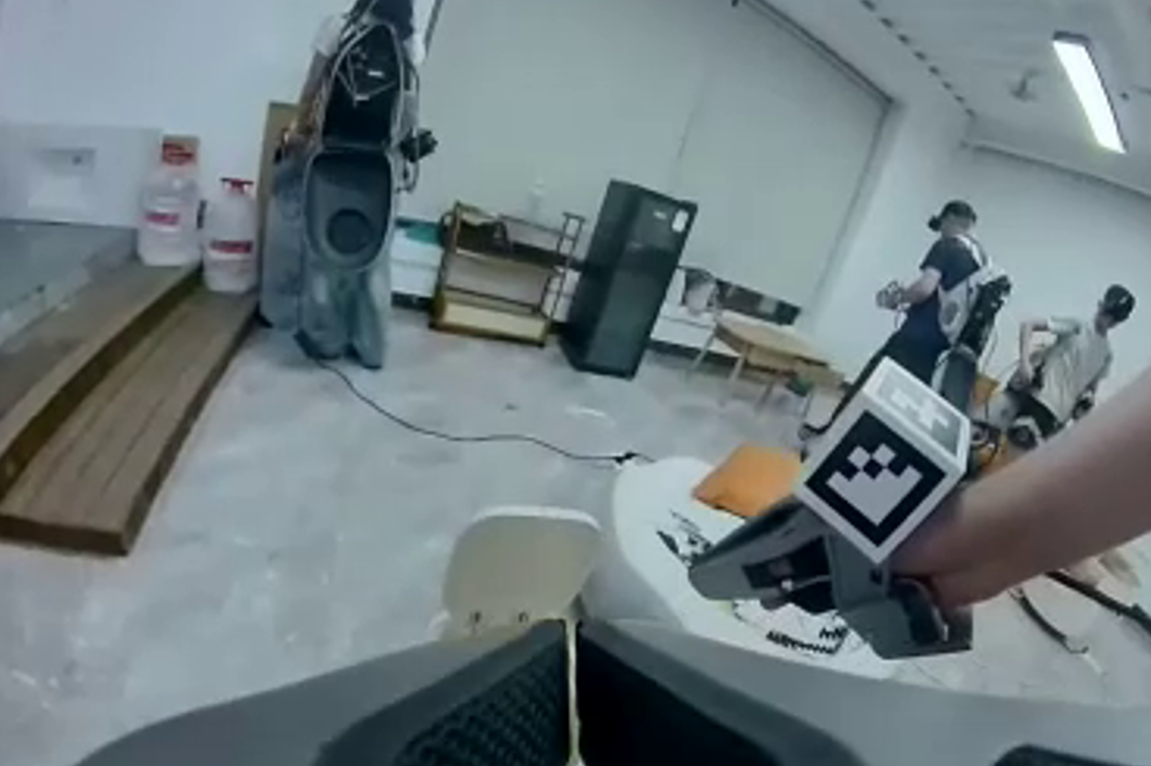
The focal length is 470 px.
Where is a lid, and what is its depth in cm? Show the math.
Pixel: (517, 567)
Edge pixels: (447, 574), (597, 564)
Apparent size = sqrt((597 - 447)**2 + (574 - 564)**2) = 150 px
True size ~ 19.4 cm
Distance = focal length * true size / apparent size = 470 * 19.4 / 150 = 60.8 cm
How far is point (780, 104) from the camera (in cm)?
298.4
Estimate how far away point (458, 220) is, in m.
2.488
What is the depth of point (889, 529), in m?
0.206
